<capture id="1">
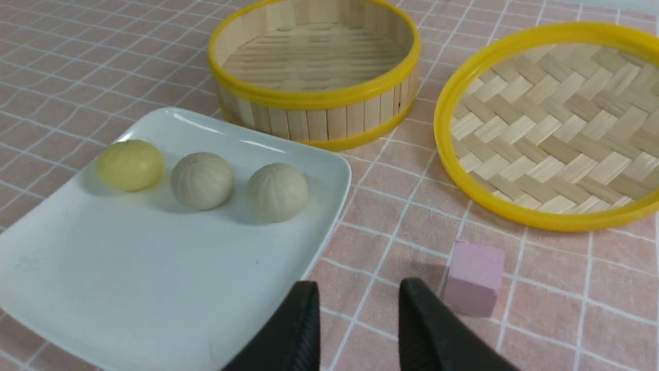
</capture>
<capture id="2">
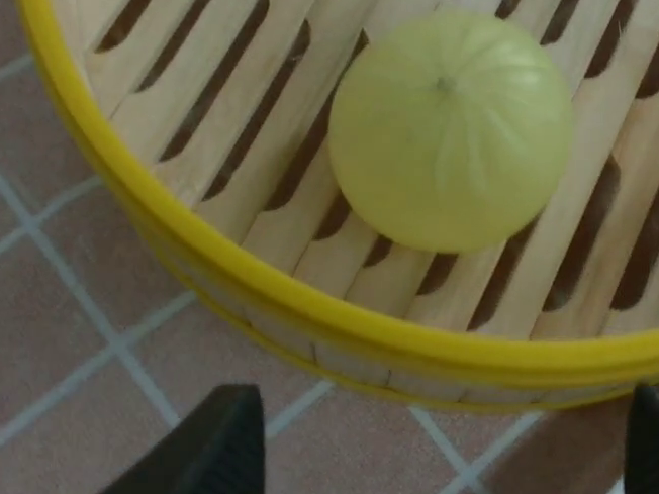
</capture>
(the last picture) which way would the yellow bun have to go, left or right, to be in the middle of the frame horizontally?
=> Left.
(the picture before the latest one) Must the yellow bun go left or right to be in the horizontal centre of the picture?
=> Right.
